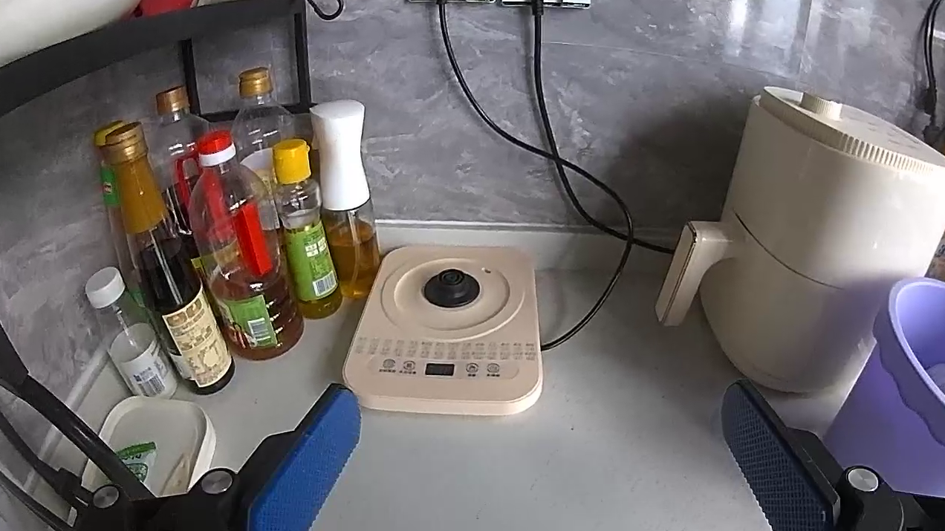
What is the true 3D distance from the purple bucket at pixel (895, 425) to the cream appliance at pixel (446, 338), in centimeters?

36.6 cm.

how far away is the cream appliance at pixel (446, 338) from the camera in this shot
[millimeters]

403 mm.

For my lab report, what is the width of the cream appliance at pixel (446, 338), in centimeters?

17.1 cm.

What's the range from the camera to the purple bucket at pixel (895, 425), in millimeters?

209 mm.

